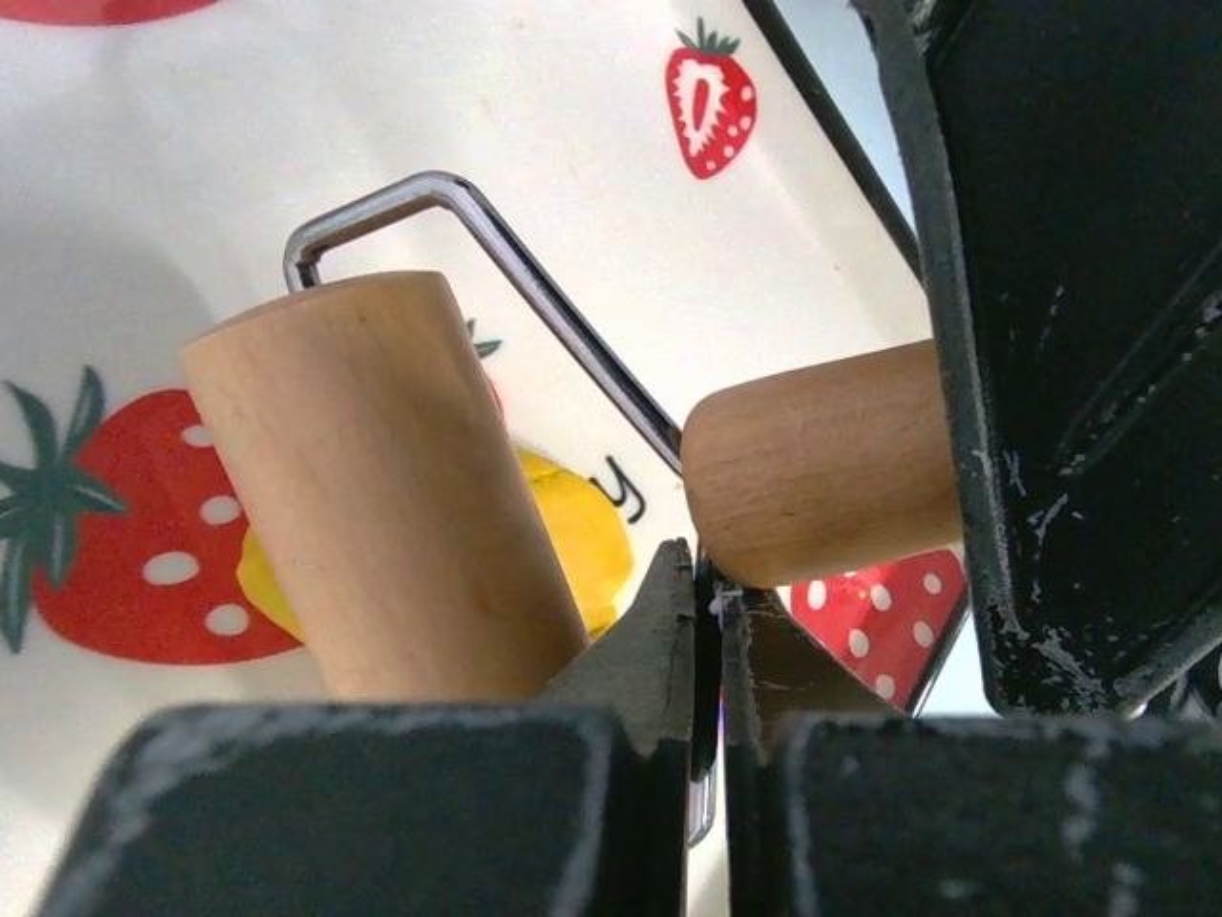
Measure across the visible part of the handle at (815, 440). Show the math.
True size ≈ 2.6 cm
Edge pixels: (799, 369), (844, 570)
Size in pixels = √((844 − 799)² + (570 − 369)²) = 206 px
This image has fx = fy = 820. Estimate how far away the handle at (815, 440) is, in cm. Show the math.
Depth = focal length × true size / size in pixels = 820 × 2.6 / 206 = 10.3 cm
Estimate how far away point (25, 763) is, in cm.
12.1
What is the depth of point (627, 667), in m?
0.090
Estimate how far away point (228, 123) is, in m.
0.152
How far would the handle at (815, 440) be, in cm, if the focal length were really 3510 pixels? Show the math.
Depth = focal length × true size / size in pixels = 3510 × 2.6 / 206 = 44.3 cm
